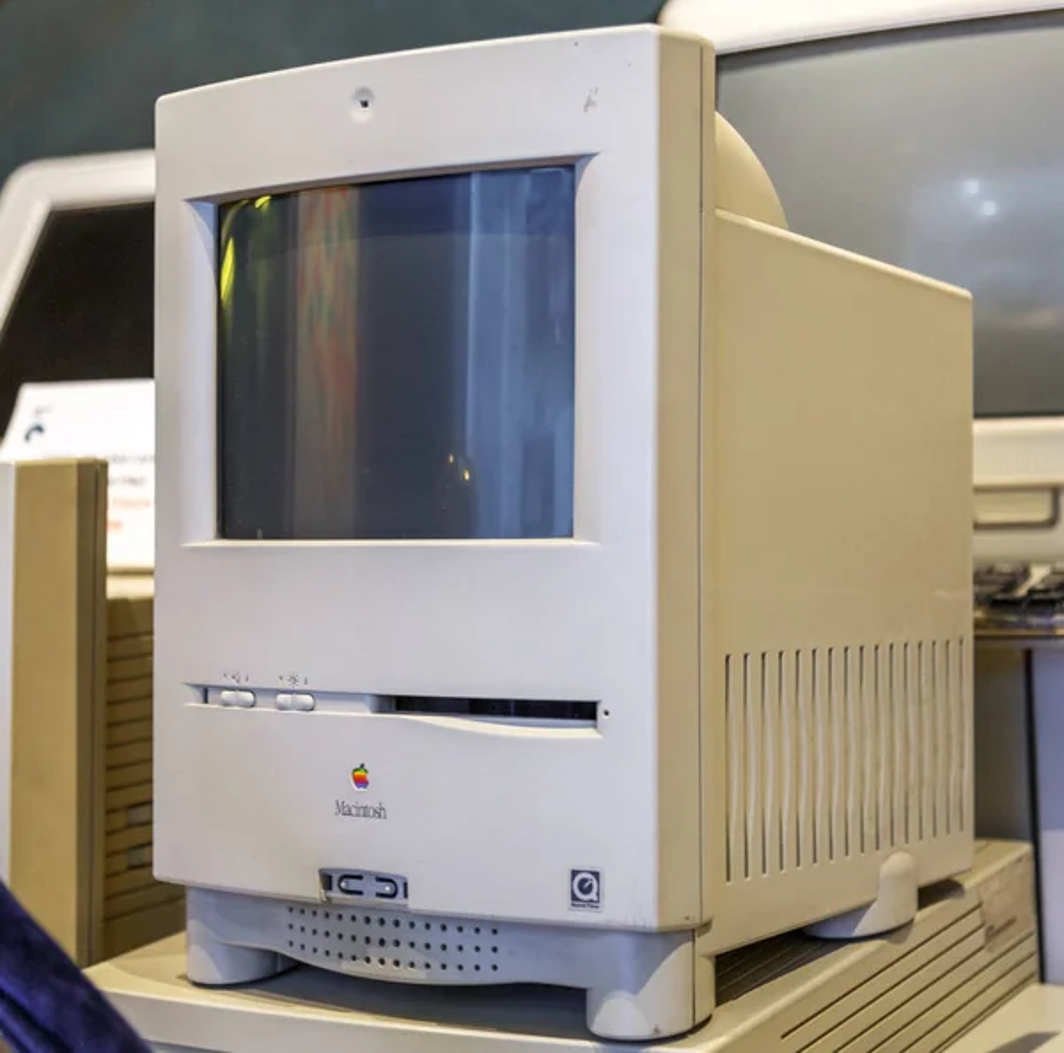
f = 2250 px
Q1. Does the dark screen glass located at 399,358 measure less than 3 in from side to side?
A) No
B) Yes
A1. A)

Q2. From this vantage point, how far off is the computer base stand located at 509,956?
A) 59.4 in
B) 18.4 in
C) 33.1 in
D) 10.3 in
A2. C)

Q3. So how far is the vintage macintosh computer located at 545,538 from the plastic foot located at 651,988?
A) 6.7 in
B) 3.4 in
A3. A)

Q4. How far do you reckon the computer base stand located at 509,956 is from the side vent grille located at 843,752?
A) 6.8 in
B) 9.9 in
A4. A)

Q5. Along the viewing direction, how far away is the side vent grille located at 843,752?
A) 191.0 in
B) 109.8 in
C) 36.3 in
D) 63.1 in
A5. C)

